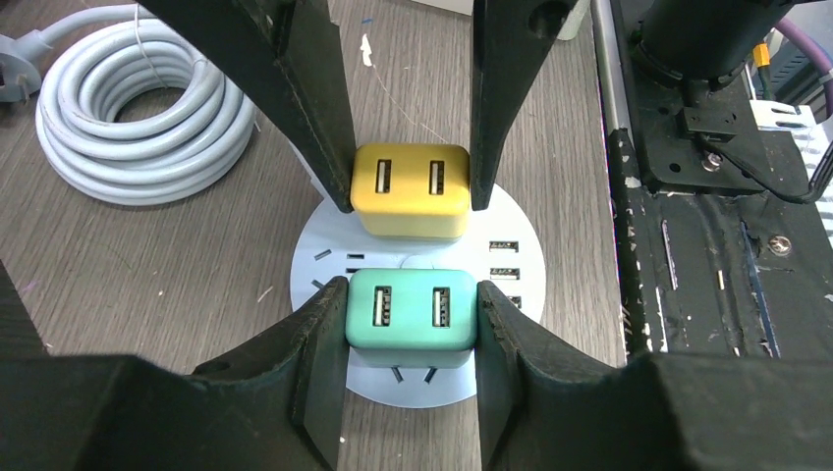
To land on the yellow plug at column 409, row 190, should the teal two-port plug at column 412, row 306 move up or down on screen? up
If we drive the gripper forward 0.04 m, do the fingertips go past the point where they'd be even with the yellow plug at column 409, row 190? yes
